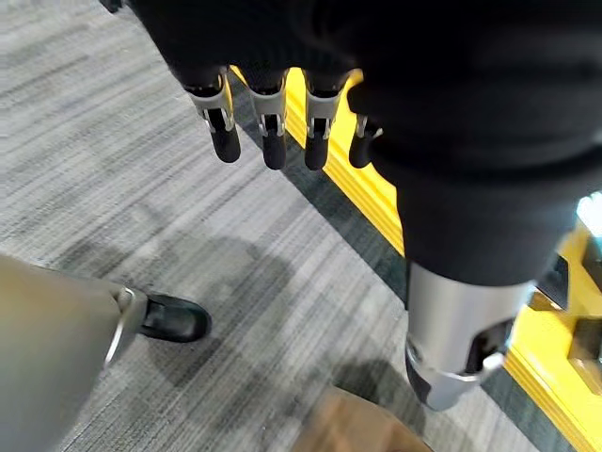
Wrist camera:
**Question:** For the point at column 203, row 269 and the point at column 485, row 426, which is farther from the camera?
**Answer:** the point at column 485, row 426

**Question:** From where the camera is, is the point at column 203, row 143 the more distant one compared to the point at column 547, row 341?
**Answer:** yes

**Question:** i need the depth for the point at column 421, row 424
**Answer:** about 55 centimeters

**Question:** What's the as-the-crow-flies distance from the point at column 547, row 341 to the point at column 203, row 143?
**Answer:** about 69 centimeters

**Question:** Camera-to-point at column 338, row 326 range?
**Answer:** about 55 centimeters

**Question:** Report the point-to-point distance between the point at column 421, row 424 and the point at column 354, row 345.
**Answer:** about 20 centimeters

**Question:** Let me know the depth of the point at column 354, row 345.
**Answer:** about 55 centimeters

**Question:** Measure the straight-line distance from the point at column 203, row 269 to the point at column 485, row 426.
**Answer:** about 68 centimeters

